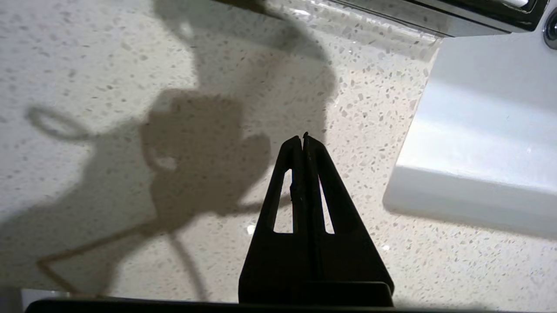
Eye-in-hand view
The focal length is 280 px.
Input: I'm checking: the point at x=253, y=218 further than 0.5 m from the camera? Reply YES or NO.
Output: NO.
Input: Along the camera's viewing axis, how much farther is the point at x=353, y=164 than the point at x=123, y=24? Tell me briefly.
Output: 0.054 m more distance.
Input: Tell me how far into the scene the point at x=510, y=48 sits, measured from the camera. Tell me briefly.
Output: Looks like 0.224 m.
